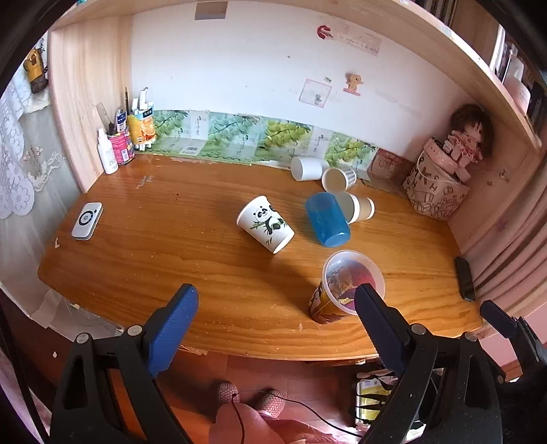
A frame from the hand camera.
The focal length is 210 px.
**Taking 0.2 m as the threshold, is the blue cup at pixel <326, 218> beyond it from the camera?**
Yes

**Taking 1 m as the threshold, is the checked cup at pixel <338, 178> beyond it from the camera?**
No

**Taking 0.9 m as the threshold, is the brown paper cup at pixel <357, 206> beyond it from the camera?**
No

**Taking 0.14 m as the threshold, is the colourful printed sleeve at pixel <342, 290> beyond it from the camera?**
Yes

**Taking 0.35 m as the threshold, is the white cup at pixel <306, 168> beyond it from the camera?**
Yes

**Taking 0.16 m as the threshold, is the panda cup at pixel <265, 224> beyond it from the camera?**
Yes

